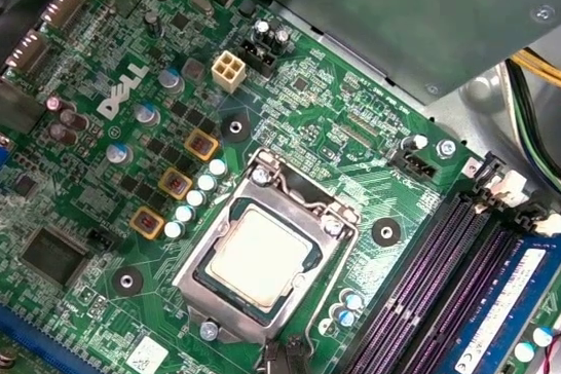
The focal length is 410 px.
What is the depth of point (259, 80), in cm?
16.8
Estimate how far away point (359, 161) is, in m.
0.17
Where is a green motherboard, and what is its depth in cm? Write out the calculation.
Position in the image: (319, 114)
Endpoints: (84, 359), (294, 26)
Apparent span = sqrt((294 - 84)^2 + (359 - 26)^2) = 394 px
Real span: about 15.9 cm
Depth = focal length * real span / apparent span = 410 * 15.9 / 394 = 16.5 cm
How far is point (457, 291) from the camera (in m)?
0.16
